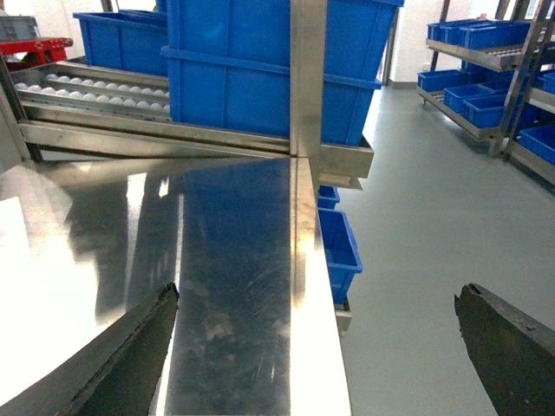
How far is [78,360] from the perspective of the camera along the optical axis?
7.2 cm

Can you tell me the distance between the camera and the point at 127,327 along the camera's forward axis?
0.266 feet

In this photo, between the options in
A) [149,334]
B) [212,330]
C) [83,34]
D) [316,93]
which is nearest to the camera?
[149,334]

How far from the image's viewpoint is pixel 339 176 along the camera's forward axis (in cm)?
85.4

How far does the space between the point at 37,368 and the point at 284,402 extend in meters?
0.23

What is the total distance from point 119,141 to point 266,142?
0.32 metres

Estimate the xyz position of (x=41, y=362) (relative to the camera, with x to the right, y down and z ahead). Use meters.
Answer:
(-0.224, 0.137, 0.317)

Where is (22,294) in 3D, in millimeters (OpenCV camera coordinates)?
(-298, 91, 392)

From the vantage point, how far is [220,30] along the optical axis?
2.344 feet

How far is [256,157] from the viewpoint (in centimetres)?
76.3

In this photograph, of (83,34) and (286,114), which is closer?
(286,114)

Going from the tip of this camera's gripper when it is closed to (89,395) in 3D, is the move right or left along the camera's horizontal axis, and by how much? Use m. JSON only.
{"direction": "left", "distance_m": 0.046}

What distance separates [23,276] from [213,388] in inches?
11.63

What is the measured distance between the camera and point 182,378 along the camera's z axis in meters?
0.30

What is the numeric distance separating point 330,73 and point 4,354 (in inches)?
27.94

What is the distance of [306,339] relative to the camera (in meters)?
0.34

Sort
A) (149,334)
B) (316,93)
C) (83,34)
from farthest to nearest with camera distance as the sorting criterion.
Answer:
(83,34) > (316,93) > (149,334)

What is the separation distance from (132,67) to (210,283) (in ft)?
3.48

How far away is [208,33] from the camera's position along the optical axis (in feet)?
2.36

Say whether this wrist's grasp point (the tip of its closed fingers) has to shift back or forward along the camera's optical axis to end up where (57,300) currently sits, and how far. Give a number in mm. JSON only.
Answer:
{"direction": "forward", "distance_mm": 283}

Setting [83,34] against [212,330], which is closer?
[212,330]

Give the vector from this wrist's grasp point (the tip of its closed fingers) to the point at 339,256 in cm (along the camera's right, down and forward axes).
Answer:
(19.4, 12.7, 116.2)

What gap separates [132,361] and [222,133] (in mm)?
730

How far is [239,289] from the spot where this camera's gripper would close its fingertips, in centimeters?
31.1

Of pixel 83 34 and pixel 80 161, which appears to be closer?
pixel 80 161

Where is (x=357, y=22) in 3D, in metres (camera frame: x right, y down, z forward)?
(0.148, -0.389, 0.692)

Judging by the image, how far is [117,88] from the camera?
106.1cm
